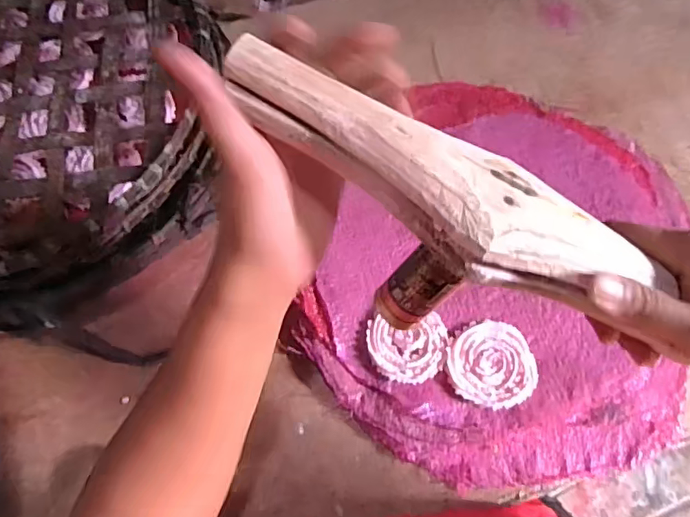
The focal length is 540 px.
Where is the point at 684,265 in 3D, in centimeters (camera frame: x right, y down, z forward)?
(16.9, 0.3, 27.1)

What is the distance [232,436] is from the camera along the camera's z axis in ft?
1.106

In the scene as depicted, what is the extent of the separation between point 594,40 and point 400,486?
57.2 cm

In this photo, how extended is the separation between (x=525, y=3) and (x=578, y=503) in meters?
0.889

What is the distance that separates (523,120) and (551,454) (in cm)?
35.6

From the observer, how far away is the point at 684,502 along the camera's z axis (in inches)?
39.97

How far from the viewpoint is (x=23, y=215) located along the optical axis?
474 mm

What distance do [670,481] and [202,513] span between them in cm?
102.2

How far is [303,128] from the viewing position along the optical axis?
10.22 inches

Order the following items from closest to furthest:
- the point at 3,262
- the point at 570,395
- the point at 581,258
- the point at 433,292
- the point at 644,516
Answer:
1. the point at 581,258
2. the point at 433,292
3. the point at 3,262
4. the point at 570,395
5. the point at 644,516

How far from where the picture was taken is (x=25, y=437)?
0.513 metres

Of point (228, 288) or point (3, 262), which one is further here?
point (3, 262)

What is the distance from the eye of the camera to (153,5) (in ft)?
1.850

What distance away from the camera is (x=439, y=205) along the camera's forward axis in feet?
0.830

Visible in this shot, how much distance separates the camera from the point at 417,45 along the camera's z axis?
0.686 meters

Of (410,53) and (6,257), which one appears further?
(410,53)

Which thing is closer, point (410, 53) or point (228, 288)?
point (228, 288)

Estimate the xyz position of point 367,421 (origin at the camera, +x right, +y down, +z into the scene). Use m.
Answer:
(0.020, 0.149, 0.497)

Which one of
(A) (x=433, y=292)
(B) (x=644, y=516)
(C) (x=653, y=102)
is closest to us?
(A) (x=433, y=292)

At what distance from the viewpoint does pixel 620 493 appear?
1.038m

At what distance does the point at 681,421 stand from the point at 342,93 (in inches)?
17.33

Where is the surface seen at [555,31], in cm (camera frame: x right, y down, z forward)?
(26.5, -28.5, 68.5)

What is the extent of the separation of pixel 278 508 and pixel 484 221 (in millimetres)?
349
